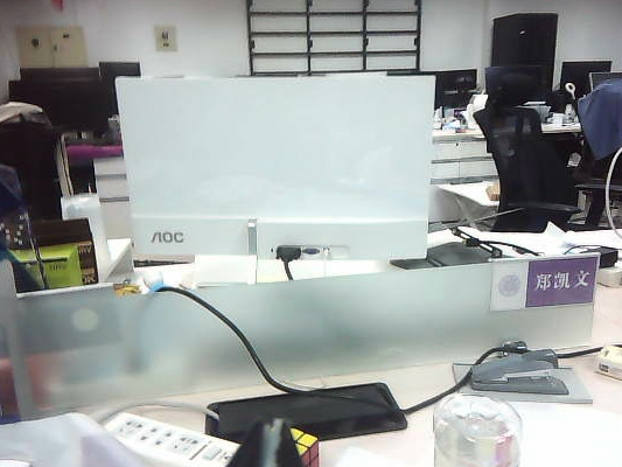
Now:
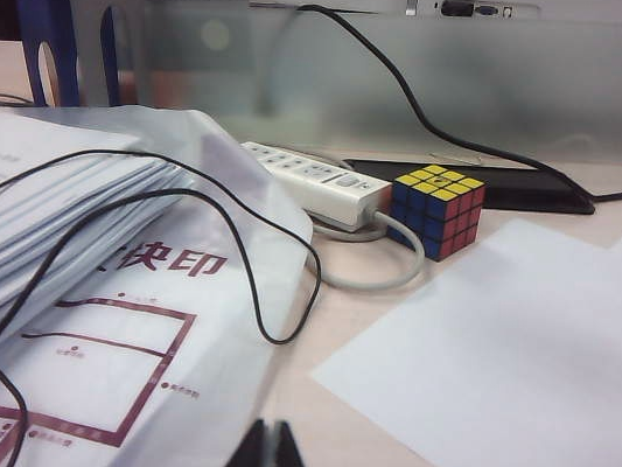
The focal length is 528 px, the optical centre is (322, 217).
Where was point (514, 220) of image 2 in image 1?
[349, 449]
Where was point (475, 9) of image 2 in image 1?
[302, 251]
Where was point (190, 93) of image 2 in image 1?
[64, 368]
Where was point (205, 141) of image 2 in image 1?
[85, 441]
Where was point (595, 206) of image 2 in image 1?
[408, 418]
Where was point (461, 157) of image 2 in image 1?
[309, 380]
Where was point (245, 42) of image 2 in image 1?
[113, 320]
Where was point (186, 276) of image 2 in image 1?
out of view
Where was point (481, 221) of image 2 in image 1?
[324, 456]
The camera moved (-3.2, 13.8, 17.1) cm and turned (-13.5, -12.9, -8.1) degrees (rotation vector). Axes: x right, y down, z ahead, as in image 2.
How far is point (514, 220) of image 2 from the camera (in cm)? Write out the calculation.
Match in image 1: (349, 449)
Lens distortion: small
With the camera's turn undone = (349, 449) rotated by (13.5, 12.9, 8.1) degrees = (442, 326)
Shift in y = 326 − 220 = 106 px
Pixels from centre = 326 − 217 = 109 px
Depth = (focal length × move down − pixels from centre × move ahead) / shift = (528 × 13.8 − 109 × 17.1) / 106 = (7286.4 − 1863.9) / 106 = 5422.5 / 106 = 51.2 cm
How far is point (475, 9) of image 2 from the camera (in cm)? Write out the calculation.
Match in image 1: (302, 251)
Lens distortion: small
With the camera's turn undone = (302, 251) rotated by (13.5, 12.9, 8.1) degrees = (427, 130)
Shift in y = 130 − 9 = 121 px
Pixels from centre = 130 − 217 = -87 px
Depth = (focal length × move down − pixels from centre × move ahead) / shift = (528 × 13.8 − (-87) × 17.1) / 121 = (7286.4 − (-1487.7)) / 121 = 8774.1 / 121 = 72.5 cm
